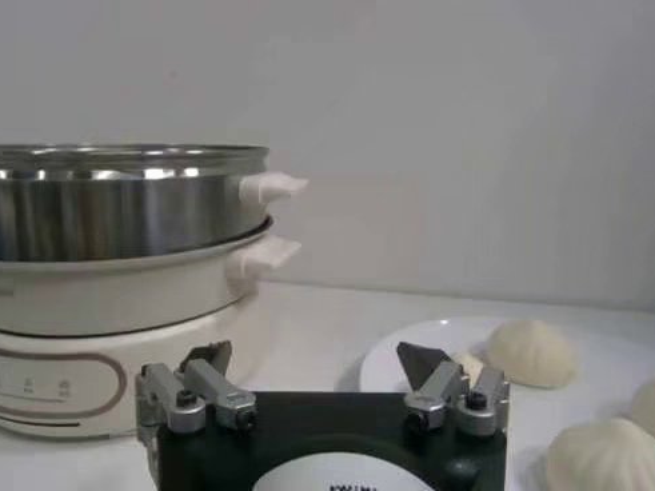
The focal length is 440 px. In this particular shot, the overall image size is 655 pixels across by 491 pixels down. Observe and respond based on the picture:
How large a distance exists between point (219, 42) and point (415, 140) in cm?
32.3

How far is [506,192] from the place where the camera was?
2.062ft

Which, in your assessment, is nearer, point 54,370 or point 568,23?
point 54,370

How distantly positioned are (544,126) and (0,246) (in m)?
0.62

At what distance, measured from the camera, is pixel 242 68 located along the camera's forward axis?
2.099 feet

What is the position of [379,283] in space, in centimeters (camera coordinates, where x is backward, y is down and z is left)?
(-69.5, 6.0, -8.0)

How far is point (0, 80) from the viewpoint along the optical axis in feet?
2.31

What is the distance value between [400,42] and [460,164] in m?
0.19

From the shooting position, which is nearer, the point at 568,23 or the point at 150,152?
the point at 150,152

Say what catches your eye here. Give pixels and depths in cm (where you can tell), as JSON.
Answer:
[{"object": "baozi", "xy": [531, 354], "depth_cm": 43.8}, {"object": "plate", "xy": [392, 363]}, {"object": "steamer", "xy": [91, 214], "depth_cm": 26.6}]

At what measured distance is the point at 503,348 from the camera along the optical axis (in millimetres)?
455

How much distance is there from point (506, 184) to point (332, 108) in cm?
26.6

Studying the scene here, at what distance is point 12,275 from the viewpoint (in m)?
0.27

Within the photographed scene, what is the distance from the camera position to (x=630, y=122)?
58.7 centimetres

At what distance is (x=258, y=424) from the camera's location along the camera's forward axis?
0.15 m

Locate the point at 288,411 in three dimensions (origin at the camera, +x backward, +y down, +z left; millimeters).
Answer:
(-153, 59, 14)

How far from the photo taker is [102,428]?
315mm

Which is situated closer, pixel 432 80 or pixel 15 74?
pixel 432 80
